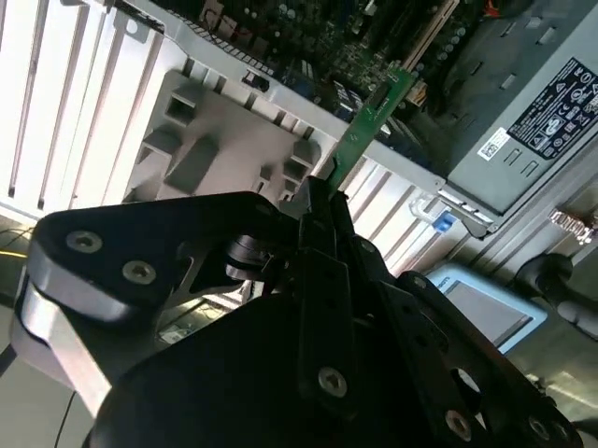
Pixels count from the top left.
**hey which is further back, pixel (354, 169) or the ram at (373, 116)**
Pixel (354, 169).

**How far off is pixel (144, 343) from whoever took this picture?**
Approx. 7.2 centimetres.

**Estimate how far from the lens pixel (36, 25) is.**
Approx. 40.3 centimetres.

**What's the z-distance of pixel (15, 327) from the camera?**
Approx. 8.3 centimetres.

